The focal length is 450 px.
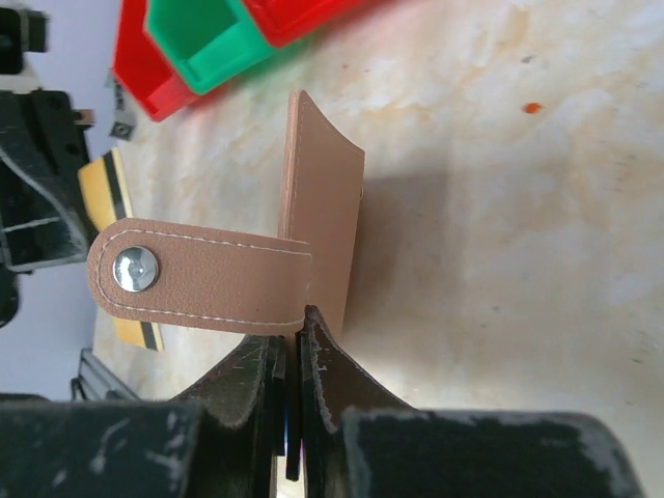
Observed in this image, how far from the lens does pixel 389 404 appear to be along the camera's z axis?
76 mm

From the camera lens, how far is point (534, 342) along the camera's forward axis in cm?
17.6

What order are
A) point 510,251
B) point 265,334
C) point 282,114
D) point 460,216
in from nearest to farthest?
point 265,334, point 510,251, point 460,216, point 282,114

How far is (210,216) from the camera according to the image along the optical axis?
41.0 centimetres

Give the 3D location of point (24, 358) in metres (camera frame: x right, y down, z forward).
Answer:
(-0.494, 0.176, 0.683)

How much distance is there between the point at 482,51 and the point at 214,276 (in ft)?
0.576

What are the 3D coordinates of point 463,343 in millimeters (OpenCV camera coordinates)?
(57, 41, 199)

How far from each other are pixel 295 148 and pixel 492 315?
0.115 metres

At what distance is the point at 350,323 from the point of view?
25.3cm

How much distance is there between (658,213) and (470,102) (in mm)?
92

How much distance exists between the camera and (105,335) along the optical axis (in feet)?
2.129

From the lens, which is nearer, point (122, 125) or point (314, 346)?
point (314, 346)

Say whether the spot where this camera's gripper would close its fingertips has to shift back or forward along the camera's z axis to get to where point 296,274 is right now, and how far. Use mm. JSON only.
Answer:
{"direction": "back", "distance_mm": 47}

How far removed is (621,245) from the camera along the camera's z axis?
6.20 inches

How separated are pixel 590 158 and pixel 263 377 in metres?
0.147

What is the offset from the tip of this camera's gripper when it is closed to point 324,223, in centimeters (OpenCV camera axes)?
(1.0, -3.1, 1.8)

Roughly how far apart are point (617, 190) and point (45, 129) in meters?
0.278

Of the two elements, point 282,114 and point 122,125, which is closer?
point 282,114

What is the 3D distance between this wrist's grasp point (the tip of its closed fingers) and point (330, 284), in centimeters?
4.6

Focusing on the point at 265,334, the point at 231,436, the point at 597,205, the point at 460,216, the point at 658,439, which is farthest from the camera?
the point at 460,216

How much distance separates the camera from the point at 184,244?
94 mm

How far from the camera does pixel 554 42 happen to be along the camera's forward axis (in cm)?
18.4

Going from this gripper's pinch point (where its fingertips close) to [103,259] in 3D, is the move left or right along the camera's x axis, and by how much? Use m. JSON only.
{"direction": "left", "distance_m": 0.035}

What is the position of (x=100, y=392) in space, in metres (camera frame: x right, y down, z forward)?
(-0.334, 0.207, 0.621)

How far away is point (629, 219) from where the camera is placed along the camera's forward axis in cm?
15.7

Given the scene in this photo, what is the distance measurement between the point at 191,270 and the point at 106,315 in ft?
2.125

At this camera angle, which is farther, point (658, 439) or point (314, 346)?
point (658, 439)
